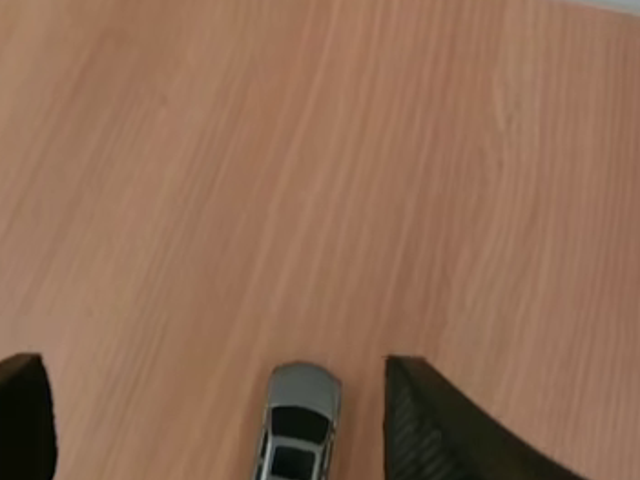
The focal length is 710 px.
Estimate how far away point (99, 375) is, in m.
0.27
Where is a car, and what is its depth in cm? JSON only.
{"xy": [303, 402], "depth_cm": 24.2}
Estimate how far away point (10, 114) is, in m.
0.31
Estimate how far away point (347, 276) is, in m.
0.28
